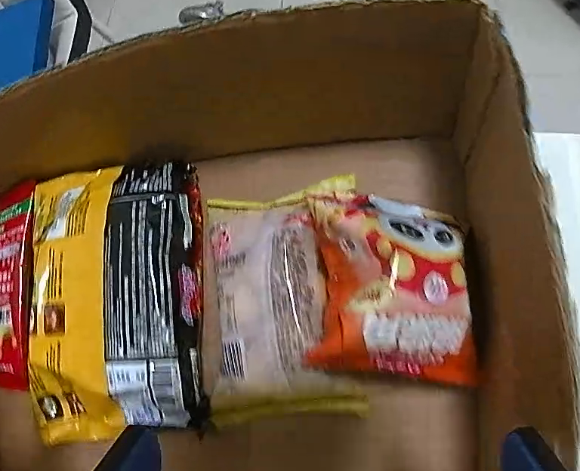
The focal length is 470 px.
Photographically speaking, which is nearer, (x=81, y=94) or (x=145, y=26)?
(x=81, y=94)

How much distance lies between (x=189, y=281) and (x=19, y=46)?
0.698 meters

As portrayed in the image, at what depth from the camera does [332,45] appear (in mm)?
175

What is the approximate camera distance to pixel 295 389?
0.198 meters

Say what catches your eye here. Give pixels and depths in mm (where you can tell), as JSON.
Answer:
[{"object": "black pack", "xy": [153, 297], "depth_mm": 227}, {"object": "cardboard box", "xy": [529, 260], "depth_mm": 137}, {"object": "pale clear pack", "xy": [261, 297]}, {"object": "red pack", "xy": [10, 290], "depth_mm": 261}, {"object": "yellow pack", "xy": [69, 312], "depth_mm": 227}, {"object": "orange pack", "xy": [401, 297], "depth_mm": 176}]

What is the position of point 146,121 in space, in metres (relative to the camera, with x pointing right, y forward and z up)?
(-0.073, 0.227, 0.059)

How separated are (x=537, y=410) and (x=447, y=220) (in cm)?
10.6

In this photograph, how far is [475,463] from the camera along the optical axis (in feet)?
0.650

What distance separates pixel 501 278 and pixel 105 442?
23.4cm

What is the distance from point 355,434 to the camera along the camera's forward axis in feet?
0.703

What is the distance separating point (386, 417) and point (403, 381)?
0.020 meters

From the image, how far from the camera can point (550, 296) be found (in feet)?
0.398

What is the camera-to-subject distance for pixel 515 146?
14.4 centimetres

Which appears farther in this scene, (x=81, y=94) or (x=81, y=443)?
(x=81, y=443)

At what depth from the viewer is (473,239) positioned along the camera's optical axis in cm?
21.3

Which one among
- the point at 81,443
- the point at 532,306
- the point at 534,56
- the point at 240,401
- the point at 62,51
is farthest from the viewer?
the point at 534,56

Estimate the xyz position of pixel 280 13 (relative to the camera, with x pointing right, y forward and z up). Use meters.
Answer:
(-0.005, 0.160, 0.083)

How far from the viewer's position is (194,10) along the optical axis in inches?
43.99
